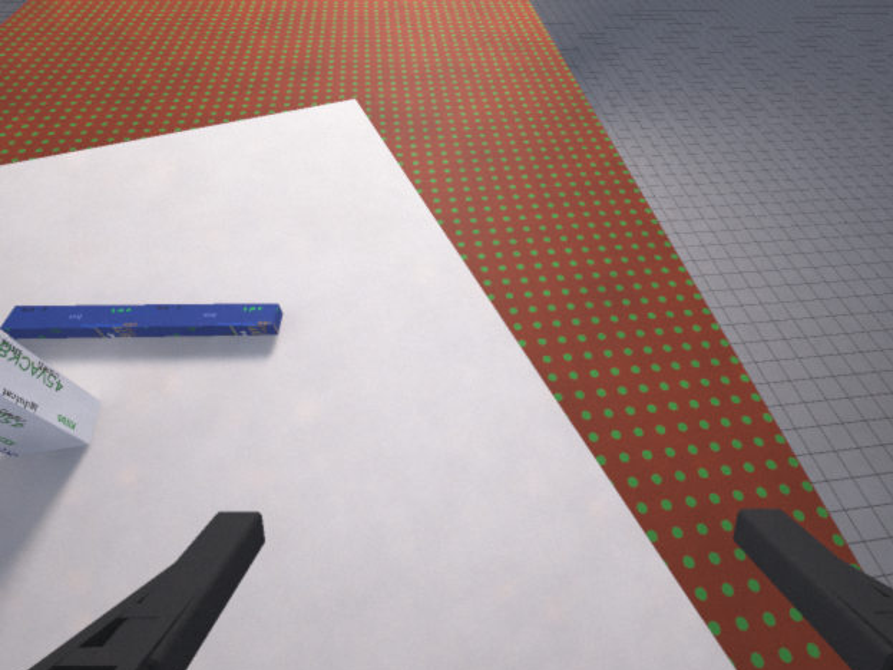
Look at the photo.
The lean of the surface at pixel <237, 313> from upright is 90 deg.
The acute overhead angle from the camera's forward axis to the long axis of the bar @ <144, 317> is 87 deg.
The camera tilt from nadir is 36 deg.
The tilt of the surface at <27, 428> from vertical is 0 deg.
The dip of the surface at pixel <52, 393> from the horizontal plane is 90 deg.
